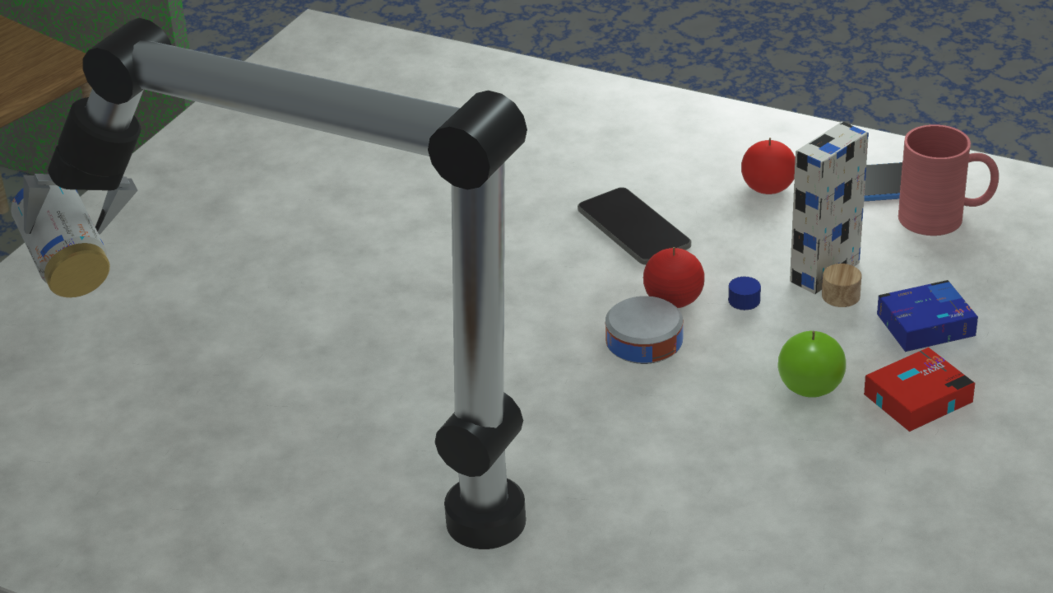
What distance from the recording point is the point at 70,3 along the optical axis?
3664 mm

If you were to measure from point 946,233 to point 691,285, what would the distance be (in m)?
0.342

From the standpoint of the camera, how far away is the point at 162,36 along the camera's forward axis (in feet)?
6.205

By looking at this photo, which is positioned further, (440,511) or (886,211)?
(886,211)

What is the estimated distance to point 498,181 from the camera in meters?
1.670

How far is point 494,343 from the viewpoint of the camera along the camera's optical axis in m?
1.776

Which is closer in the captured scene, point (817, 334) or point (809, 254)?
point (817, 334)

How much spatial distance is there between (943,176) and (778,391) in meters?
0.361

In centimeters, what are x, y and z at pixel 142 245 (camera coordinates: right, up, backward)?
(-46.2, 6.2, -235.8)

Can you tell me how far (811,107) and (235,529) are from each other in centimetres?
239.1

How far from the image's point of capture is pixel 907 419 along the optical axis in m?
2.014

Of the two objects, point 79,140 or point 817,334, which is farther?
point 817,334

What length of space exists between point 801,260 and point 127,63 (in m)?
0.794

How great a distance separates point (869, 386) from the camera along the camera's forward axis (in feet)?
6.750

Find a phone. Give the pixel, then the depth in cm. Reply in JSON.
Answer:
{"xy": [633, 224], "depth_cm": 233.4}

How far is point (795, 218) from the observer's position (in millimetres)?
2184

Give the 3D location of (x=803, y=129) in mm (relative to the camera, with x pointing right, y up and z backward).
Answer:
(354, 213, -2505)

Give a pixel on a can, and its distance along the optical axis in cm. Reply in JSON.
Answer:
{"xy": [644, 329], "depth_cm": 212.2}

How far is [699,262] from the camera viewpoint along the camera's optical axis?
7.201 feet
